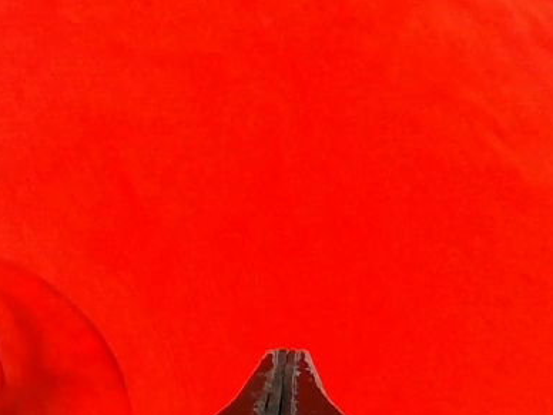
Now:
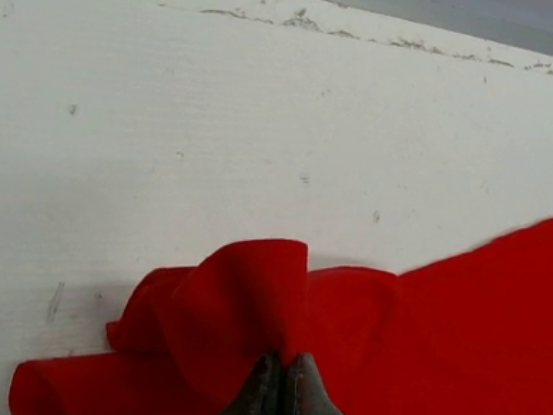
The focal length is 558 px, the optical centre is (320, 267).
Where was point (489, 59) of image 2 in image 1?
out of view
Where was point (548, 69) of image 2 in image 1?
out of view
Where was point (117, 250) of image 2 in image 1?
out of view
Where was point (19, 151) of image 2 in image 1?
out of view
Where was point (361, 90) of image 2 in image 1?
out of view
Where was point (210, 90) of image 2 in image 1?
out of view
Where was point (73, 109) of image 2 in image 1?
out of view
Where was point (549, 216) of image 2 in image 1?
out of view
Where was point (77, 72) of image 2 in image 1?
out of view
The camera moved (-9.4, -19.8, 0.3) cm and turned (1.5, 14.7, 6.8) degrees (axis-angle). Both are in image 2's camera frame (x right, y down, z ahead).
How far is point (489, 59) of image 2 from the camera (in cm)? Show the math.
In image 1: out of view, so can't triangulate
Depth ≈ 34.9 cm
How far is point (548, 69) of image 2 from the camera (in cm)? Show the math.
In image 1: out of view, so can't triangulate
Depth ≈ 37.8 cm
